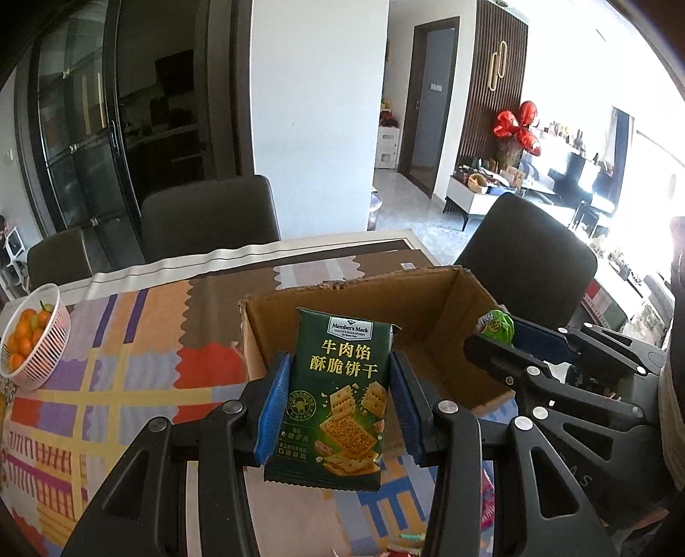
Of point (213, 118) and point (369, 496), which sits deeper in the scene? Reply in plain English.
point (213, 118)
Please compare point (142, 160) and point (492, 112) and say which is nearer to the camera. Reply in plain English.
I'd say point (492, 112).
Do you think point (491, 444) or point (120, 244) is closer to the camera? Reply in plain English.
The closer one is point (491, 444).
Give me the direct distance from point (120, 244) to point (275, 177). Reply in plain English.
Estimated: 1140 mm.
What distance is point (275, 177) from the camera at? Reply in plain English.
Depth: 1155 mm.
